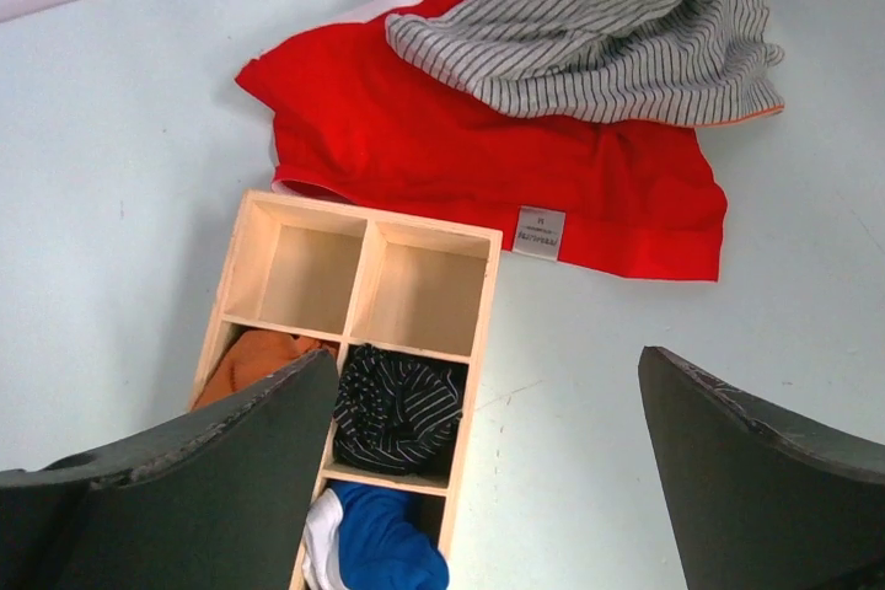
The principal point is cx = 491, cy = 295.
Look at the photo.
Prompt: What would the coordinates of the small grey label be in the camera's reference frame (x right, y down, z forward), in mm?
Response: (34, -50, 372)

